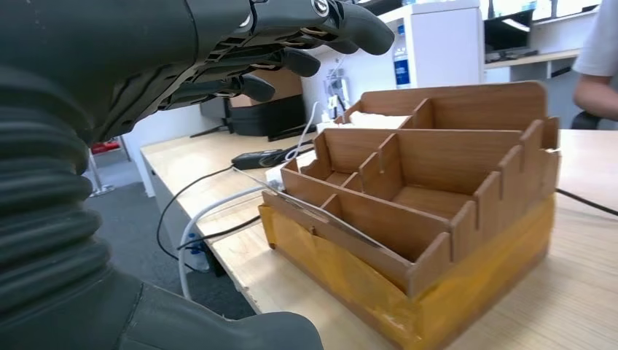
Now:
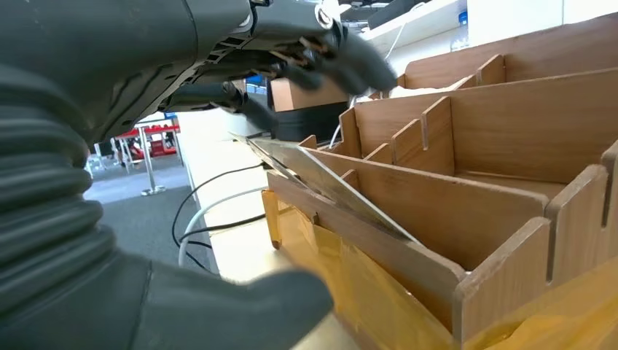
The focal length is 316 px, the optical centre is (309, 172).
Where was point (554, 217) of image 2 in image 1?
[451, 232]
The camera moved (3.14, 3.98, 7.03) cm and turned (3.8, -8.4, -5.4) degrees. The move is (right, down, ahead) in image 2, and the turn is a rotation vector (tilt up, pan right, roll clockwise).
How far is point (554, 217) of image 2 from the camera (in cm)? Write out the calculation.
In image 1: (451, 232)
Lens distortion: small
Without the rotation = (451, 232) rotated by (-3.8, 8.4, 5.4) degrees = (506, 277)
Parallax in y = 277 − 217 = 60 px
Pixels from centre = 277 − 172 = 105 px
Depth = (focal length × move down − pixels from centre × move ahead) ÷ parallax = (316 × 3.98 − 105 × 7.03) ÷ 60 = (1257.68 − 738.15) ÷ 60 = 519.53 ÷ 60 = 8.7 cm
